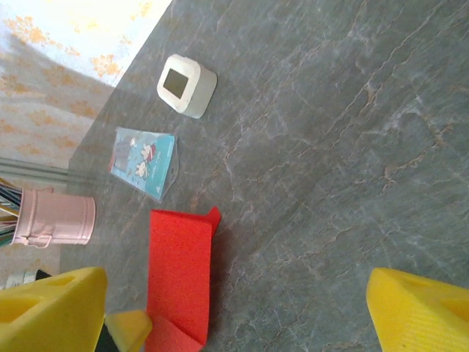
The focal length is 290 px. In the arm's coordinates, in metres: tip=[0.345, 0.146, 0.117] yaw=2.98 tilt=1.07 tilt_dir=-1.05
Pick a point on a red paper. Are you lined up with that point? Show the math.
Red paper: at (181, 236)
Going straight down, the gripper lands at: (377, 272)
Error right in the picture: about -0.154 m
Error up in the picture: about 0.028 m
Picture right, in the arm's axes = (cos(yaw), sin(yaw)) = (cos(2.98), sin(2.98)) = (-0.987, 0.161)
Picture up, in the arm's axes = (-sin(yaw), cos(yaw)) = (-0.161, -0.987)
Move = error right * picture right + error up * picture up = -0.154 * (-0.987, 0.161) + 0.028 * (-0.161, -0.987) = (0.147, -0.052) m
New position = tip + move = (0.345, 0.146) + (0.147, -0.052) = (0.492, 0.094) m
Length of the move = sqrt(0.147^2 + (-0.052)^2) = 0.156 m
Lined up (within 0.02 m)? 0.156 >= 0.02, so no
